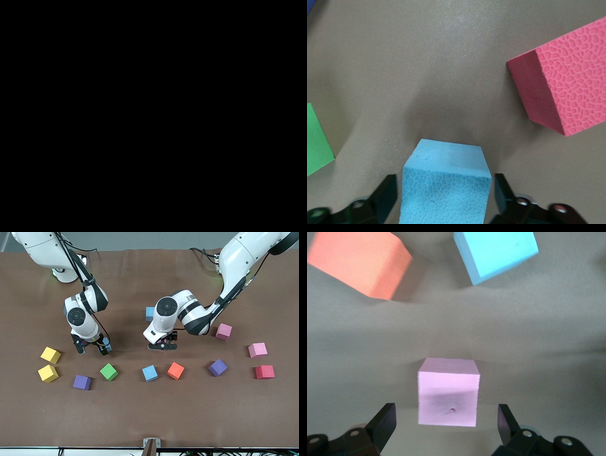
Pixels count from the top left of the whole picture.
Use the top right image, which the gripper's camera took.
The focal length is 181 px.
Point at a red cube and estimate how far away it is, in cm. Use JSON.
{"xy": [561, 89], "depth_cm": 10.9}
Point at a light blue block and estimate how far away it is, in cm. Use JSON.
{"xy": [445, 187], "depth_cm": 11.5}
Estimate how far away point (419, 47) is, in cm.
16.3
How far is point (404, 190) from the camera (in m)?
0.116
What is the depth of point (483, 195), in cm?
11.7
